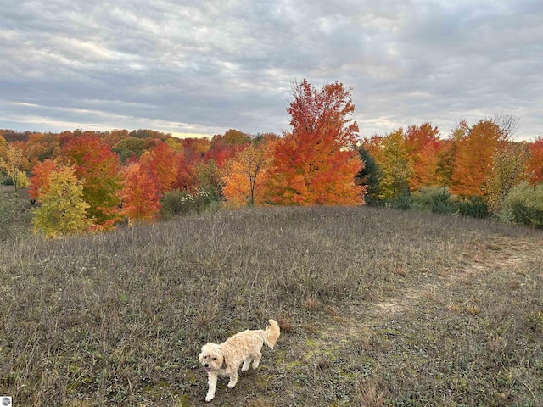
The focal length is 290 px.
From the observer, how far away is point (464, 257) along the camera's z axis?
919 centimetres

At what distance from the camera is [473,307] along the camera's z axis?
5.48 metres

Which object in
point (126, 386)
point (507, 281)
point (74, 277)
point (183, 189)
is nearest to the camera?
point (126, 386)

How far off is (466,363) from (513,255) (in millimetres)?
8140

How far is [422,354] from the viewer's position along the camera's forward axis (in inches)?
160

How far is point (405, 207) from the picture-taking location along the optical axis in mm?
23344

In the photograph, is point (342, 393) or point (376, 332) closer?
point (342, 393)

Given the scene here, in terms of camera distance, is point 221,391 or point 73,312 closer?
point 221,391

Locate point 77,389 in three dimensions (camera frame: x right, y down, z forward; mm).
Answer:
(-2044, 1964, 3098)

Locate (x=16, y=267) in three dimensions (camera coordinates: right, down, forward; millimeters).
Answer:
(-5031, 1264, 5797)

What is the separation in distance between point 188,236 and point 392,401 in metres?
6.94

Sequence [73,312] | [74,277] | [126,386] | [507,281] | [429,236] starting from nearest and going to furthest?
[126,386] → [73,312] → [74,277] → [507,281] → [429,236]

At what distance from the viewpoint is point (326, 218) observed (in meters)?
13.0

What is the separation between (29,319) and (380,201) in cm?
3272

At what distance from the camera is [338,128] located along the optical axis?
16.5m

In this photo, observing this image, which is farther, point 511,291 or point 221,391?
point 511,291

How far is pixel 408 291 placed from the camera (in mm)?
6508

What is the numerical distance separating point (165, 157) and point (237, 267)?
145ft

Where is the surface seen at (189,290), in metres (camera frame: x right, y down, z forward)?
(-1.49, 1.58, 5.33)

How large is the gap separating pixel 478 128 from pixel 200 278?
89.8 ft

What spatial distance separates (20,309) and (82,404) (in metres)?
2.30

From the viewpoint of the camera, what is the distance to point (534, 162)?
2577 centimetres

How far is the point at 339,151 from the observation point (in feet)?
54.0
